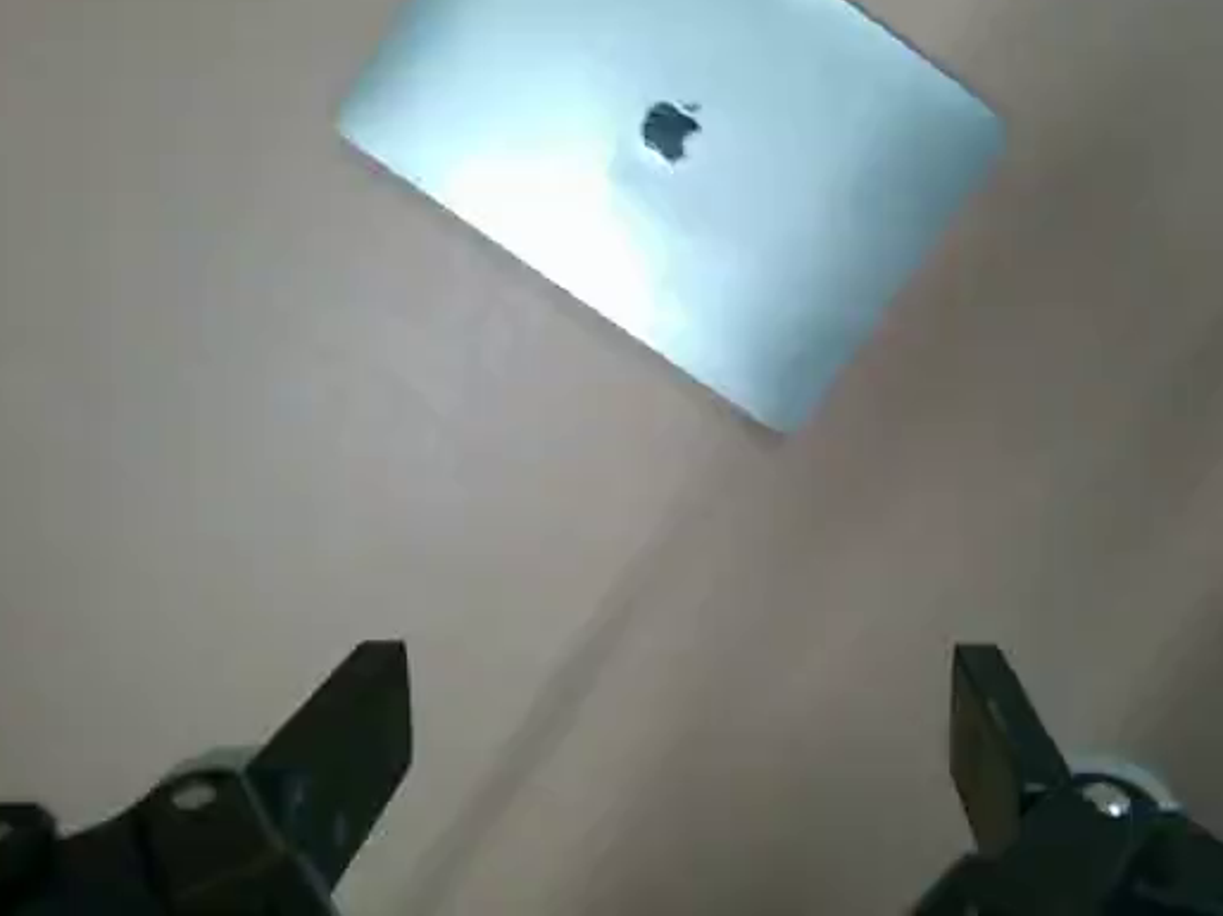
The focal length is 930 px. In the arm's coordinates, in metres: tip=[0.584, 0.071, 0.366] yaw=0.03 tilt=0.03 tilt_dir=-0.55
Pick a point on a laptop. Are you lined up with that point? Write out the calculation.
Laptop: at (612, 77)
Spot straight below the gripper: (711, 355)
Gap right in the image ≈ -0.050 m
Gap up in the image ≈ 0.150 m
Image right, in the arm's axes = (cos(yaw), sin(yaw)) = (cos(0.03), sin(0.03)) = (1.000, 0.030)
Image up, in the arm's axes = (-sin(yaw), cos(yaw)) = (-0.030, 1.000)
Move = gap right * image right + gap up * image up = -0.050 * (1.000, 0.030) + 0.150 * (-0.030, 1.000) = (-0.054, 0.148) m
Goal = tip + move = (0.584, 0.071) + (-0.054, 0.148) = (0.530, 0.219) m
Distance to move = sqrt((-0.054)^2 + 0.148^2) = 0.158 m
Lined up (within 0.02 m)? 0.158 >= 0.02, so no
